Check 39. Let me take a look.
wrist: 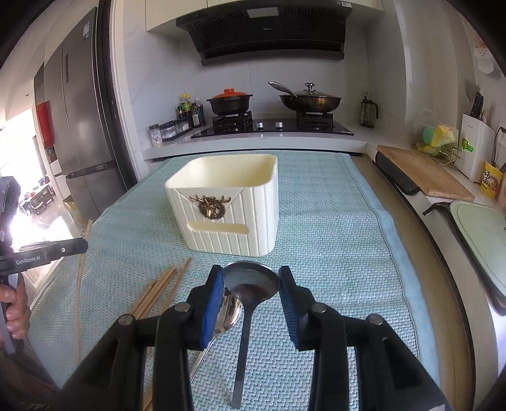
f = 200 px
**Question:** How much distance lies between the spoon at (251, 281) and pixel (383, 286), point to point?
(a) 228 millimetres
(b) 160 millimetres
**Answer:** a

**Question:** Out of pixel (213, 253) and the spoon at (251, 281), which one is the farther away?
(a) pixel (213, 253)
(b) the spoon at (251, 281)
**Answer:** a

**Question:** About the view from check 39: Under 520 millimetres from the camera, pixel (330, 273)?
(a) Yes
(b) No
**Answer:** a

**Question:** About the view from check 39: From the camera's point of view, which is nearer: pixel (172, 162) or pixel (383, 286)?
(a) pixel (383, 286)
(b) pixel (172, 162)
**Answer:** a

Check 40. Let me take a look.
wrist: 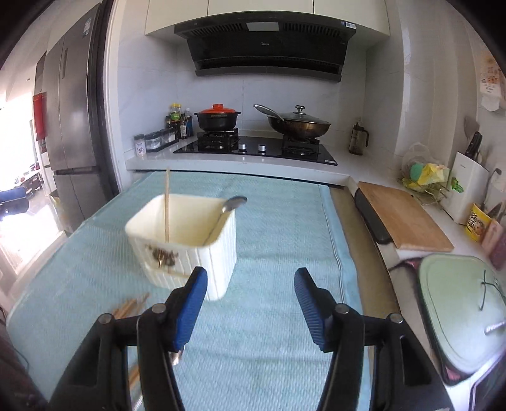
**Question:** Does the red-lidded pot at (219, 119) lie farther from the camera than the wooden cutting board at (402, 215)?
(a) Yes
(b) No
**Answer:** a

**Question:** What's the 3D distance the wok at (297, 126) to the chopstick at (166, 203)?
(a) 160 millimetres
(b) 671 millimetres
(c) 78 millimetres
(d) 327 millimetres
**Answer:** b

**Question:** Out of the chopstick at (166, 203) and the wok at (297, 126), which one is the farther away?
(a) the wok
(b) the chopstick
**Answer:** a

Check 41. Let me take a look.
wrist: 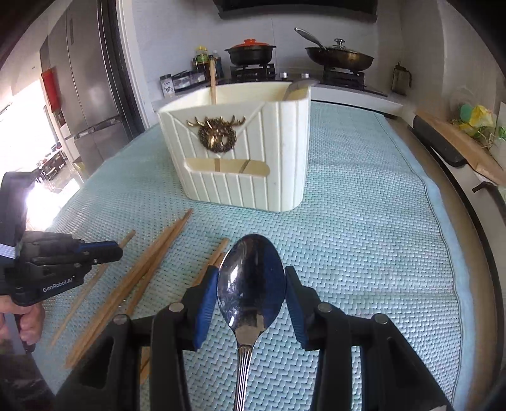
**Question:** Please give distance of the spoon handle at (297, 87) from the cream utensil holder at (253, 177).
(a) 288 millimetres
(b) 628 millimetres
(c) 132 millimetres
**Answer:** c

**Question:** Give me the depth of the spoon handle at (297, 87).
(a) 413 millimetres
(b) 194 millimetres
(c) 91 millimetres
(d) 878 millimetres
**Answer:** b

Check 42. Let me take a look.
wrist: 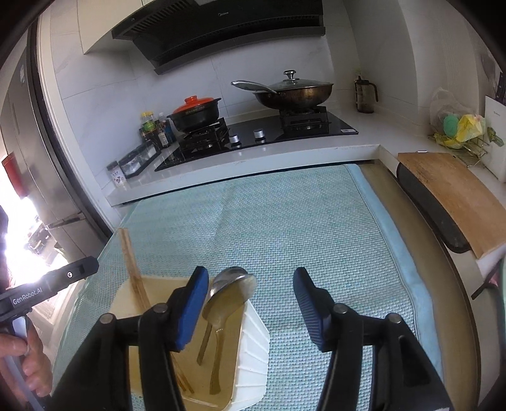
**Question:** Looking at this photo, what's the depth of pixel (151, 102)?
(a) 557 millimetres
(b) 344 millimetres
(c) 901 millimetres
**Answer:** c

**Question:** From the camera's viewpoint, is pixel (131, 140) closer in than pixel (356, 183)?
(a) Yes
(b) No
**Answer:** b

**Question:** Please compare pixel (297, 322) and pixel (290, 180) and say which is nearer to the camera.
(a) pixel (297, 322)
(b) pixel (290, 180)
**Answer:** a

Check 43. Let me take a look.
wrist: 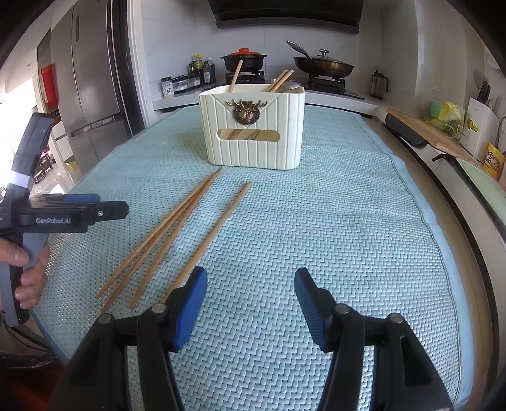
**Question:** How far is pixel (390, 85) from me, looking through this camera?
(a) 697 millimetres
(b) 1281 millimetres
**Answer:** a

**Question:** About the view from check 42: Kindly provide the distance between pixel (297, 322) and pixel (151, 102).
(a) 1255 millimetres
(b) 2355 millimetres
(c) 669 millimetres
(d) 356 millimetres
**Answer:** a

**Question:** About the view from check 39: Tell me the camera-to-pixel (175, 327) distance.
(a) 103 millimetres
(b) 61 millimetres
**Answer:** b

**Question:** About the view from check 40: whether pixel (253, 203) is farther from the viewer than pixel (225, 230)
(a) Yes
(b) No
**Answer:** a

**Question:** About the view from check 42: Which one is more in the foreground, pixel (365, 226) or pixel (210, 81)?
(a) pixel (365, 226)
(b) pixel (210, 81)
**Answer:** a

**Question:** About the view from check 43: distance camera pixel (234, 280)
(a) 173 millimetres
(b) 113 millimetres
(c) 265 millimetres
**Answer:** a

